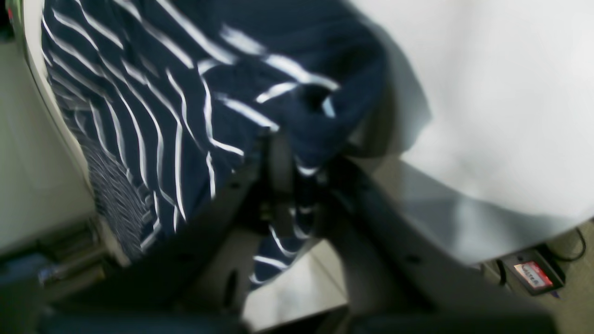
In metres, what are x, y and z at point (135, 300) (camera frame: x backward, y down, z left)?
(-0.047, 0.025, 0.030)

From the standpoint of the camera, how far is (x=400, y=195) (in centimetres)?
9.9

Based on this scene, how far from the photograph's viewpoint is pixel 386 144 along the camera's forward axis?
96 mm

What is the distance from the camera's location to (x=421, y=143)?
91mm

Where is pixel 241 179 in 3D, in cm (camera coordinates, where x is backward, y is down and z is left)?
(-8.6, 0.4, 1.9)

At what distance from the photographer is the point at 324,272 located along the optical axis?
0.473 ft

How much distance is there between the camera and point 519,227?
8.3cm

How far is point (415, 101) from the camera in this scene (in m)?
0.09

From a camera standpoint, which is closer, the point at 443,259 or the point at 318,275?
the point at 443,259

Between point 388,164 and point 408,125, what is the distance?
1.6 cm

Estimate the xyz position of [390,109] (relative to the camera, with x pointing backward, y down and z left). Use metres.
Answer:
(-0.089, -0.020, -0.033)

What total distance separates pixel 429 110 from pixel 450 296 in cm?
6.0

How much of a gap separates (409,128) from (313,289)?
0.11m

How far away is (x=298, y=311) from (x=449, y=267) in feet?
0.48

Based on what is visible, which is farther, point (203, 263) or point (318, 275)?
point (318, 275)

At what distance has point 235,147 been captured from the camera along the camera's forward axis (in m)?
0.13

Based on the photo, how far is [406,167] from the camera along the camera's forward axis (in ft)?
0.32

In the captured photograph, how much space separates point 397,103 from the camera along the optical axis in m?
0.09

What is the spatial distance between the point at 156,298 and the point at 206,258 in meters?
0.01

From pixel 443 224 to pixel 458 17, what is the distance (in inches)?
2.77
